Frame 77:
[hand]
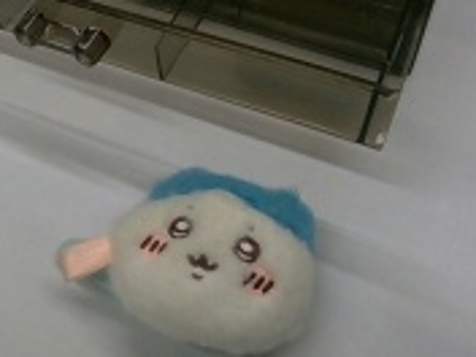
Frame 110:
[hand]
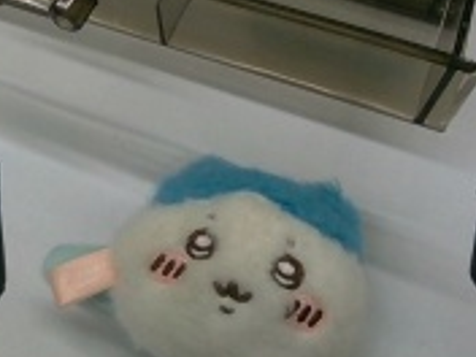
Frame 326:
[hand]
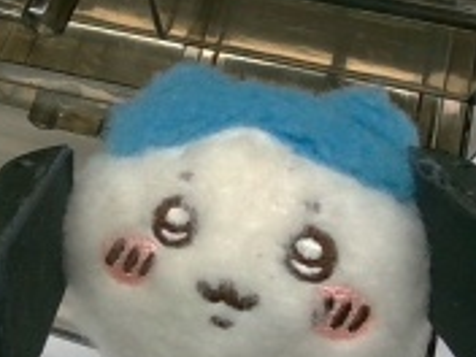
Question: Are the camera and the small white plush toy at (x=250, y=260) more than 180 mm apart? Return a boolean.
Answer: false

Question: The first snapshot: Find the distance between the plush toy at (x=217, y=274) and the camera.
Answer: 165 mm

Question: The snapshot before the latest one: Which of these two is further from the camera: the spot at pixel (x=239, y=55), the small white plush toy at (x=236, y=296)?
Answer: the spot at pixel (x=239, y=55)

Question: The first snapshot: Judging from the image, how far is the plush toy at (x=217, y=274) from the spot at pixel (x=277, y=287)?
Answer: 17 mm

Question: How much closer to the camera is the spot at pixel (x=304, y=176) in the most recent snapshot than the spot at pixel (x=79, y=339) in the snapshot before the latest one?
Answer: 79 mm

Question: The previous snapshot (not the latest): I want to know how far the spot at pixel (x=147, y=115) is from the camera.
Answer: 191 mm

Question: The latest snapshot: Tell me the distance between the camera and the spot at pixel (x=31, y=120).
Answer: 192 mm

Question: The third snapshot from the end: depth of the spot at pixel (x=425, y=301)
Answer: 198 mm

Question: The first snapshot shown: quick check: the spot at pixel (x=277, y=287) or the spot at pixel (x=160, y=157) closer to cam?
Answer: the spot at pixel (x=277, y=287)

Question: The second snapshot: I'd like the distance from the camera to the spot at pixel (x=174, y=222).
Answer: 140 mm

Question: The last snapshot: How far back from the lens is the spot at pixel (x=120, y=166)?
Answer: 84 mm

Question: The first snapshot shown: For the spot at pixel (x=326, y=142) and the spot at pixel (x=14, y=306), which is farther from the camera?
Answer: the spot at pixel (x=326, y=142)

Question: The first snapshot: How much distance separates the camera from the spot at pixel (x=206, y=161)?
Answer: 227 mm

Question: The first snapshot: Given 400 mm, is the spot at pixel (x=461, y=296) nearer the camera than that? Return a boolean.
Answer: true

